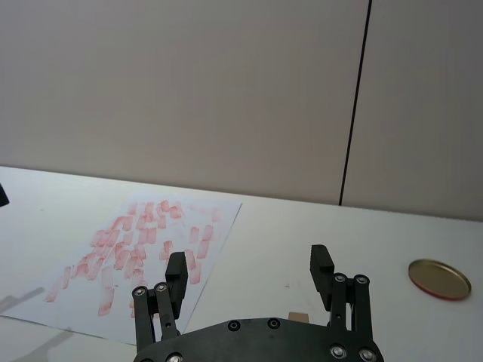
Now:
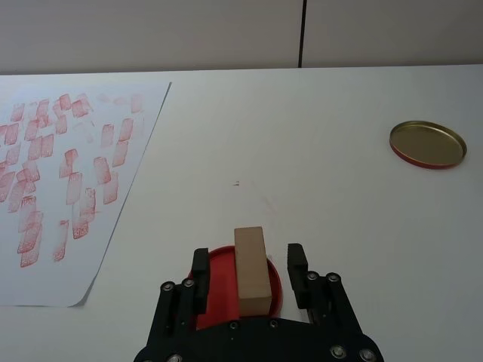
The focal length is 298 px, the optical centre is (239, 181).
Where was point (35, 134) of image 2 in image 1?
[143, 226]
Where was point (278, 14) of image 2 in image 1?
[326, 168]
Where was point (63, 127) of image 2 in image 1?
[163, 224]
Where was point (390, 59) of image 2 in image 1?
[411, 208]
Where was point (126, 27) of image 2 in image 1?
[217, 162]
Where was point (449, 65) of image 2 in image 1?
[461, 219]
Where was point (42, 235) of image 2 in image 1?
hidden
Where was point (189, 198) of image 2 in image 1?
[252, 290]
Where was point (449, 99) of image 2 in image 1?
[459, 246]
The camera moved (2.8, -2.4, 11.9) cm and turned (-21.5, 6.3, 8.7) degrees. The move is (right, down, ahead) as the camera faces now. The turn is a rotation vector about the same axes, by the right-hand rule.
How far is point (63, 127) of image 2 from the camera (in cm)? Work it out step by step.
In image 1: (163, 224)
Lens distortion: small
Without the rotation = (163, 224) rotated by (21.5, -6.3, -8.7) degrees = (125, 125)
Shift in x = 125 - 63 = 62 px
Pixels from centre = 125 - 239 = -114 px
Depth = (focal length * move right - pixels from centre * move ahead) / shift = (298 * 2.8 - (-114) * 11.9) / 62 = (834.4 - (-1356.6)) / 62 = 2191 / 62 = 35.3 cm
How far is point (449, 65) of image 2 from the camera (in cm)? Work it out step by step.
In image 1: (461, 219)
Lens distortion: small
Without the rotation = (461, 219) rotated by (21.5, -6.3, -8.7) degrees = (416, 76)
Shift in x = 416 - 449 = -33 px
Pixels from centre = 416 - 239 = 177 px
Depth = (focal length * move right - pixels from centre * move ahead) / shift = (298 * 2.8 - 177 * 11.9) / (-33) = (834.4 - 2106.3) / (-33) = -1271.9 / (-33) = 38.5 cm
